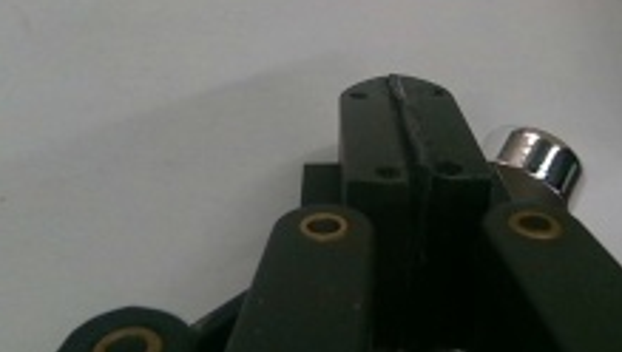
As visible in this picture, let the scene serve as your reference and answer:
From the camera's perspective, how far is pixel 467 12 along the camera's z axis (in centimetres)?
13.4

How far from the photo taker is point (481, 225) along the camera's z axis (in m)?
0.075

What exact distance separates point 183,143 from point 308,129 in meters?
0.024

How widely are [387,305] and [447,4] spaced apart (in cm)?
7.9

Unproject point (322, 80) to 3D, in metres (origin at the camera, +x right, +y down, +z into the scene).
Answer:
(0.002, -0.019, 0.122)

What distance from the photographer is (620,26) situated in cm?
14.3

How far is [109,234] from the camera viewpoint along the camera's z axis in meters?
0.105

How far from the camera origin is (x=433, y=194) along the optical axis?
0.253 ft

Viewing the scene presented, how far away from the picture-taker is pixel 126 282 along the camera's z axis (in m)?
0.104

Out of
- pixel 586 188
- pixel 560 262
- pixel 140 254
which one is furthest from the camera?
pixel 586 188

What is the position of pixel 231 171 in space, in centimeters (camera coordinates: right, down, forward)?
(-1.4, -0.1, 11.3)

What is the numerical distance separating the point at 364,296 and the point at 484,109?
7.8 centimetres

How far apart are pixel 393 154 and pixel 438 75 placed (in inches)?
2.03

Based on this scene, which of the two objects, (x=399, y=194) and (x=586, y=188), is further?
(x=586, y=188)

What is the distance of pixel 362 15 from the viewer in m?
0.128

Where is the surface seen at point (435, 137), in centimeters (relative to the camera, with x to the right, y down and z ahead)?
(1.7, -0.5, 8.5)

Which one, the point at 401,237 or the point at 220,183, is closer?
the point at 401,237

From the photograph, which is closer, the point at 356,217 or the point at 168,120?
the point at 356,217

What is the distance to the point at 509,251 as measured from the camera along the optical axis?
0.069m

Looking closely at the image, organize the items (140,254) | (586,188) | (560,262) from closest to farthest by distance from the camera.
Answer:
(560,262) → (140,254) → (586,188)

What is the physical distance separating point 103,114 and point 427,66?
2.57 inches

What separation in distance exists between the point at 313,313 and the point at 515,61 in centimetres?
9.4

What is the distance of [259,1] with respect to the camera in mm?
123
